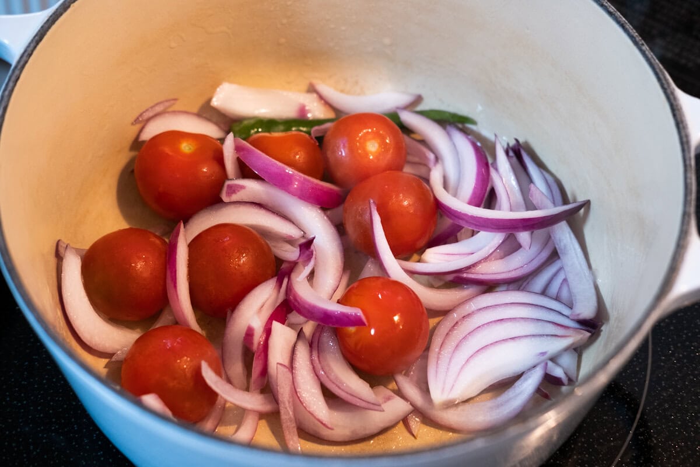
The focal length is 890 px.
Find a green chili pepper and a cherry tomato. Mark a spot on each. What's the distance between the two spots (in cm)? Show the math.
Green chili pepper: pixel (307, 125), depth ≈ 32.9 cm
Cherry tomato: pixel (172, 369), depth ≈ 24.6 cm
Offset across the image ≈ 8.5 cm
Depth offset = 32.9 - 24.6 = 8.3 cm
Distance = sqrt(offset across the image^2 + depth offset^2) = sqrt(8.5^2 + 8.3^2) = 11.9 cm
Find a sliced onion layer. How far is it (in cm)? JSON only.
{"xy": [475, 409], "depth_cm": 26.1}
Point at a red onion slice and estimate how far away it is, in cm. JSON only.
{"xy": [496, 216], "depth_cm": 28.9}
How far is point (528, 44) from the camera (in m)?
0.30
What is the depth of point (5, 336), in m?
0.28
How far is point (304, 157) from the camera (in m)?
0.30
